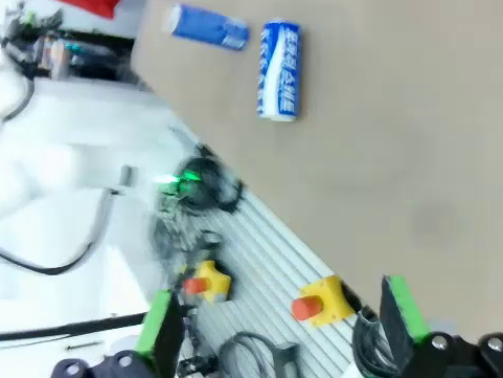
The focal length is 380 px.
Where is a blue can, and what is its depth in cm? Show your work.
Position in the image: (279, 87)
Endpoints: (261, 70), (300, 71)
Apparent size = sqrt((300 - 261)^2 + (71 - 70)^2) = 39 px
Real size: about 5.1 cm
Depth = focal length * real size / apparent size = 380 * 5.1 / 39 = 49.7 cm
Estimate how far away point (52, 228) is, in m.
1.90
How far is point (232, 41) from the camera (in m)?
0.57
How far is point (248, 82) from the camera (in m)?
0.59
